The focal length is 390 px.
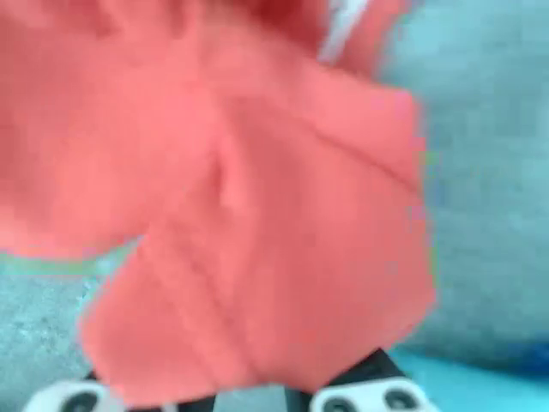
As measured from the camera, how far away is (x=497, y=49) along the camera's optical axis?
0.521 ft

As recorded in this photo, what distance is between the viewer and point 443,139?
17.1 cm

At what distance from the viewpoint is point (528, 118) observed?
17.1 centimetres

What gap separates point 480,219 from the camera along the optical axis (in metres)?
0.186

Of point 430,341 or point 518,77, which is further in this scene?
point 430,341

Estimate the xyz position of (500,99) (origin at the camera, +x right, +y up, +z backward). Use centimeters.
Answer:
(9.4, 4.6, -16.7)

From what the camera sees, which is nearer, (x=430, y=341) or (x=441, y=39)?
(x=441, y=39)

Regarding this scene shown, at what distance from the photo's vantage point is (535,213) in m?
0.188

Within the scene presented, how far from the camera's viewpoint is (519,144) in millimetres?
175

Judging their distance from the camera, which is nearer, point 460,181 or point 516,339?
point 460,181

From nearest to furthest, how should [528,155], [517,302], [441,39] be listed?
[441,39], [528,155], [517,302]

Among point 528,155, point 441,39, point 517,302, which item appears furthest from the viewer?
point 517,302

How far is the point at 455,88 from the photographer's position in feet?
0.537

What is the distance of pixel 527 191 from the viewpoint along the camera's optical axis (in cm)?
18.4

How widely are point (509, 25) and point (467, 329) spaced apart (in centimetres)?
14.8

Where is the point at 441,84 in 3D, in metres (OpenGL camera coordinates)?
(0.066, 0.051, -0.162)

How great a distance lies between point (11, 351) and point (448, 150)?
229mm

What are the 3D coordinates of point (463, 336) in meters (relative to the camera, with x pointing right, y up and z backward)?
(0.097, -0.070, -0.209)

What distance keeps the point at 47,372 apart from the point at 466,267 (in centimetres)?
21.6

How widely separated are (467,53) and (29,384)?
0.257 meters

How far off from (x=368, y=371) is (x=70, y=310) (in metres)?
0.157

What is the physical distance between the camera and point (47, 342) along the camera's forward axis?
189 millimetres
